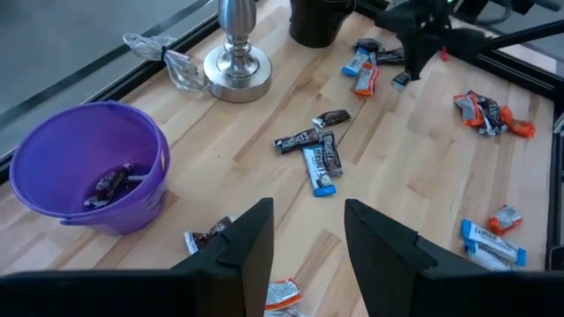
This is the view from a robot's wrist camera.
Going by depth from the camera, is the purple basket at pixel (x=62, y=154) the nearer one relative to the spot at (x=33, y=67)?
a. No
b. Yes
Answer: b
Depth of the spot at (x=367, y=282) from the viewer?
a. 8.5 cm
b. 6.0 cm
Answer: a
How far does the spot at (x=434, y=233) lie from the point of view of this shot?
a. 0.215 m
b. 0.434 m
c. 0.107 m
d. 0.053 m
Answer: b
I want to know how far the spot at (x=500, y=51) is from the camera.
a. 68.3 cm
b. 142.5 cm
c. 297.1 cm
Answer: a
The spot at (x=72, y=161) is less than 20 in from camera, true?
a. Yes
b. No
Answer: a
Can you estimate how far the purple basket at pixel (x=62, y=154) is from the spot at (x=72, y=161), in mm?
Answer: 19 mm
